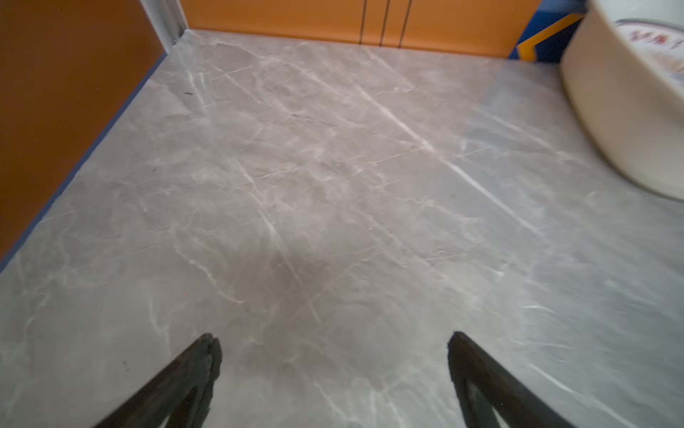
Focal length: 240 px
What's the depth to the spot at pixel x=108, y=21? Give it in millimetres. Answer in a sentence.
In camera coordinates, the spot at pixel x=108, y=21 has a depth of 310 millimetres.
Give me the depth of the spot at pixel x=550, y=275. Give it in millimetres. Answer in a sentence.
The distance from the camera to the spot at pixel x=550, y=275 is 221 millimetres.
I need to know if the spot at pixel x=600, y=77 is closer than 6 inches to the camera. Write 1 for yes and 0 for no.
0
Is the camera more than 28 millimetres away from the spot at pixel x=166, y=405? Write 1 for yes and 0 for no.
1
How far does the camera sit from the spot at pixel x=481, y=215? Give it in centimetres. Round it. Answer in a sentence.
From the viewpoint of this photo, the spot at pixel x=481, y=215 is 25 centimetres away.
